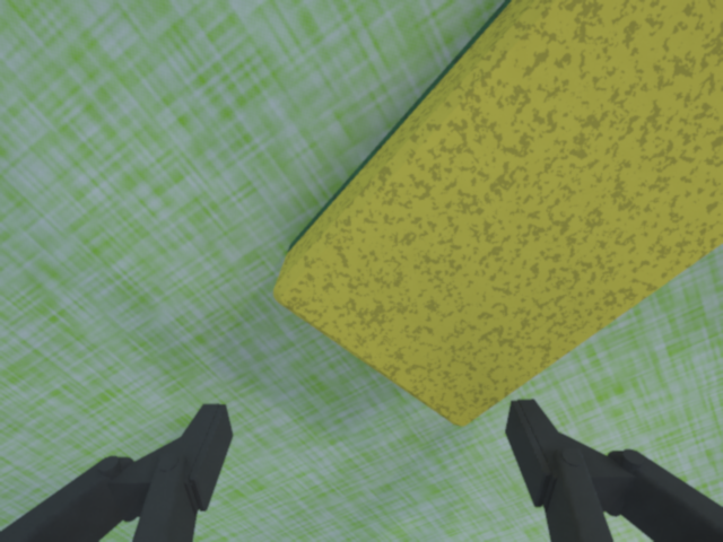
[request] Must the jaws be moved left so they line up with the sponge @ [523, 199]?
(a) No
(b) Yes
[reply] a
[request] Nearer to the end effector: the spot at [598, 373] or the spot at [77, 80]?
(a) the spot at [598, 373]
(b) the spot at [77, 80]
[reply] a
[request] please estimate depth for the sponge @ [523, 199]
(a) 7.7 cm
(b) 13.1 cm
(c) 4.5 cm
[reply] a
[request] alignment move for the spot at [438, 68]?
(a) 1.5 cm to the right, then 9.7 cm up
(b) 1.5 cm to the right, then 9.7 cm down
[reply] a
